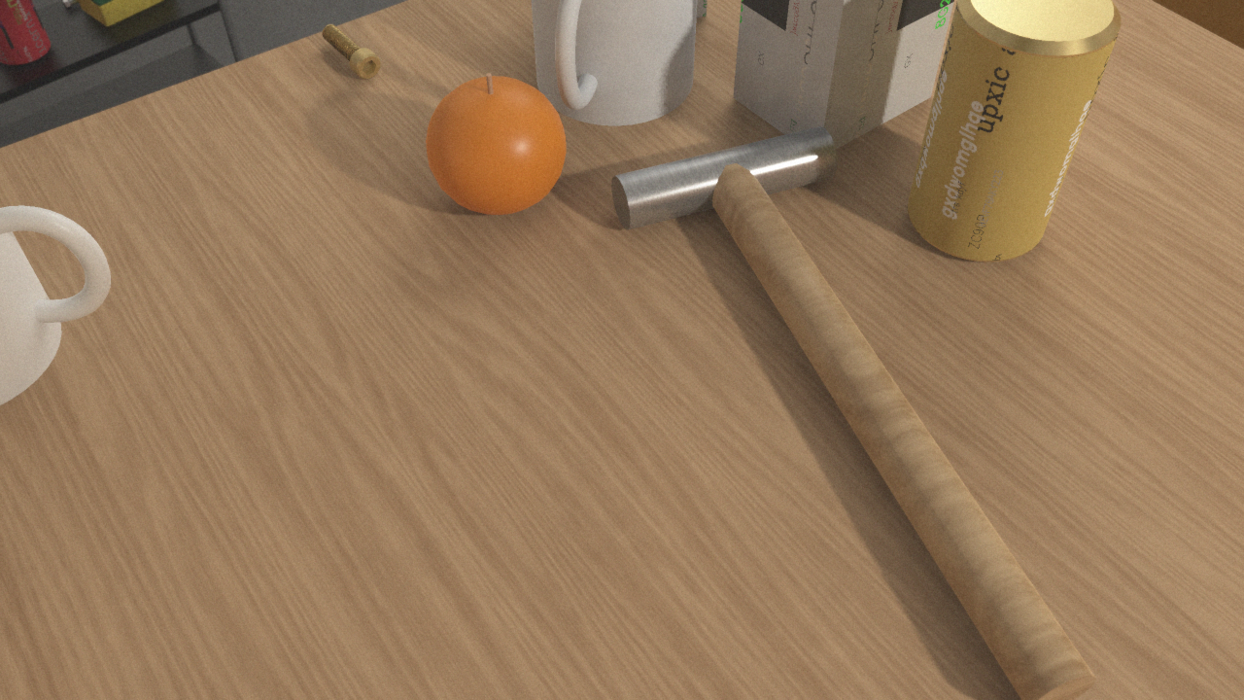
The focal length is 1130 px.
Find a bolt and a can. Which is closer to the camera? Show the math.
Bolt: at (353, 52), depth ≈ 63.7 cm
Can: at (1007, 122), depth ≈ 47.7 cm
Compare the depths: 47.7 < 63.7
Closer: can
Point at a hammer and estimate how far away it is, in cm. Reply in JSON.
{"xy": [865, 393], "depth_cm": 45.8}
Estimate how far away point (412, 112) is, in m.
0.62
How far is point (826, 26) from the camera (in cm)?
54.0
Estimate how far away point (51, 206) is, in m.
0.57
